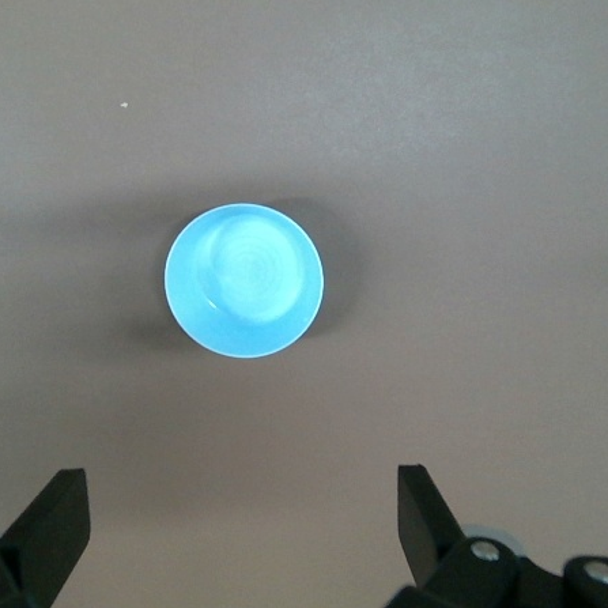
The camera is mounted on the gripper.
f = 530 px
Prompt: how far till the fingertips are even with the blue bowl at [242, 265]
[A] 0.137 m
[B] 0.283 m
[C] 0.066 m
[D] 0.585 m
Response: B

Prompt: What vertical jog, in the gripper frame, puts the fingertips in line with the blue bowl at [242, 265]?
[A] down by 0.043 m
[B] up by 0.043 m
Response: B

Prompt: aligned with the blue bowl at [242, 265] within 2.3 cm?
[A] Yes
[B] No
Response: B

